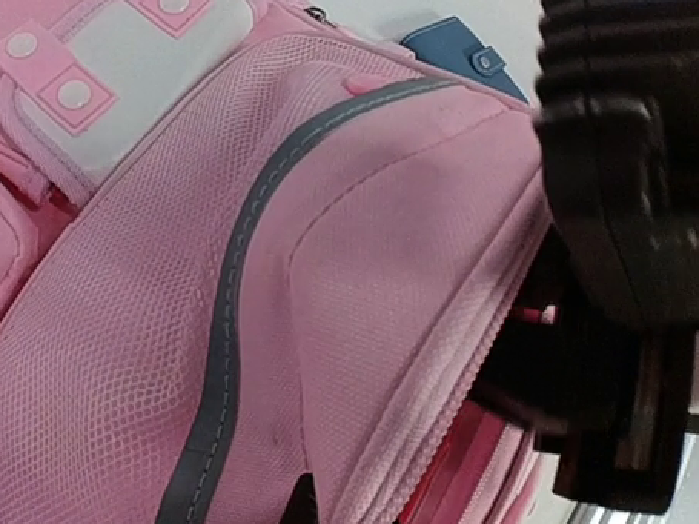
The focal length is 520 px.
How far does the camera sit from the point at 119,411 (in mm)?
138

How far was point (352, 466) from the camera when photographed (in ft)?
0.243

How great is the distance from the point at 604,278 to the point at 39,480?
153mm

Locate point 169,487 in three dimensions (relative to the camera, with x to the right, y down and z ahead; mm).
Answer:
(-49, 63, 131)

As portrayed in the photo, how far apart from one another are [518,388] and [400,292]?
0.043 metres

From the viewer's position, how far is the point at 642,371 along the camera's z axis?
10.8cm

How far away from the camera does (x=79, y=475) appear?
0.427 feet

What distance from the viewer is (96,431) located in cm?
13.5

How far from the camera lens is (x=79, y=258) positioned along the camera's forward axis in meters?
0.156

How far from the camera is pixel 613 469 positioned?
105 millimetres

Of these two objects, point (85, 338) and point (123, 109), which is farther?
point (123, 109)

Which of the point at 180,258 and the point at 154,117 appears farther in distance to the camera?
the point at 154,117

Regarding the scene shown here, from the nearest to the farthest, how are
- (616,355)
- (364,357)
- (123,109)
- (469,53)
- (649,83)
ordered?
(649,83)
(364,357)
(616,355)
(123,109)
(469,53)

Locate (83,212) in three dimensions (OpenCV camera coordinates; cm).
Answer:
(-9.3, -1.6, 16.7)

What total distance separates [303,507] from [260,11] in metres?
0.212

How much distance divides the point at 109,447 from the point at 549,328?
123 mm

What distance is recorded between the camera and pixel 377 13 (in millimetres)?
397

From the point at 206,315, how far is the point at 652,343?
0.123 metres

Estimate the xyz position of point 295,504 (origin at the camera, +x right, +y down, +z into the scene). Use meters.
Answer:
(-0.009, 0.041, 0.082)

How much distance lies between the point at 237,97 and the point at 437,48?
25.7cm

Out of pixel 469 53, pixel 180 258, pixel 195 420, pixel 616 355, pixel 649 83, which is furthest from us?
pixel 469 53

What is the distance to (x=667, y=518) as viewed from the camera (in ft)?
1.154
